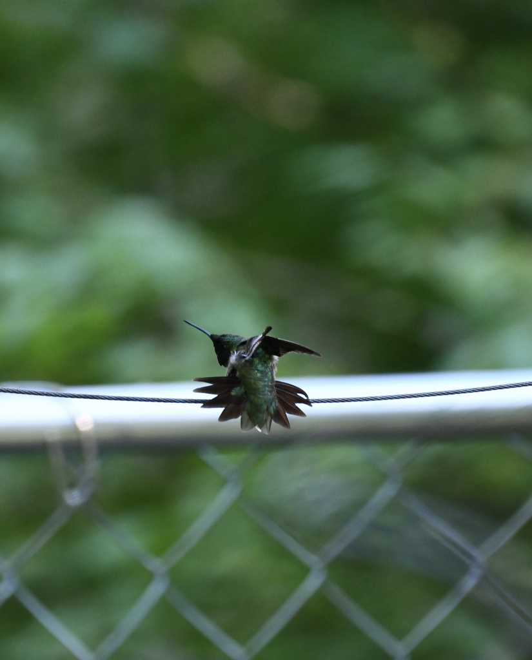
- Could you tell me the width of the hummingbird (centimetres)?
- 5.9 cm
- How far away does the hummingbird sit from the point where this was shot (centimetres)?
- 53.5 cm
